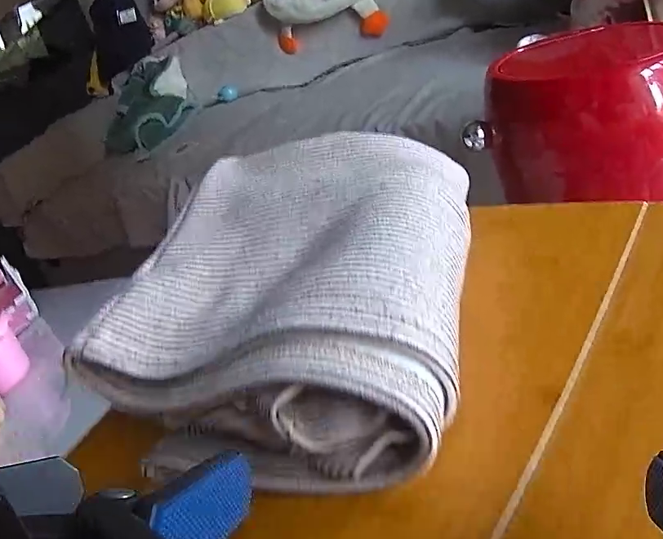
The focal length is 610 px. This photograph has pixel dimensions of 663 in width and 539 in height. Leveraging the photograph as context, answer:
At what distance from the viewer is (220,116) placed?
66.69 inches

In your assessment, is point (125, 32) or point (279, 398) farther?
point (125, 32)

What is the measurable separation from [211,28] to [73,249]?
886mm

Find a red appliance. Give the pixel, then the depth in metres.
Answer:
[611, 109], 0.486 metres

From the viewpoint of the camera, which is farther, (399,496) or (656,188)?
(656,188)

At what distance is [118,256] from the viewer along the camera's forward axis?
180.0cm

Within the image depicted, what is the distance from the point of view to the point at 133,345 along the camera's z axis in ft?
0.809

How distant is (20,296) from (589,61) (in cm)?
93.8

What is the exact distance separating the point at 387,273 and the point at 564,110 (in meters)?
0.361

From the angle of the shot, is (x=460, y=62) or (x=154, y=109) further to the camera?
(x=154, y=109)

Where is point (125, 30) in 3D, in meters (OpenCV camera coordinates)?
(-0.881, -0.979, 2.289)

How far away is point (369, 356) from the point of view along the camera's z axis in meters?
0.202

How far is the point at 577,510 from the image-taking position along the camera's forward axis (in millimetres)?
175

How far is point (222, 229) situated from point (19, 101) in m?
2.620

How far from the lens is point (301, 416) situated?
0.690ft

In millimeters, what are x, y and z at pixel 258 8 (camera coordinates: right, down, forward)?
(-260, -834, 1833)

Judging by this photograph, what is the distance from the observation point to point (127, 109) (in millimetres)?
2077

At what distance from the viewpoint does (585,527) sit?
168 millimetres
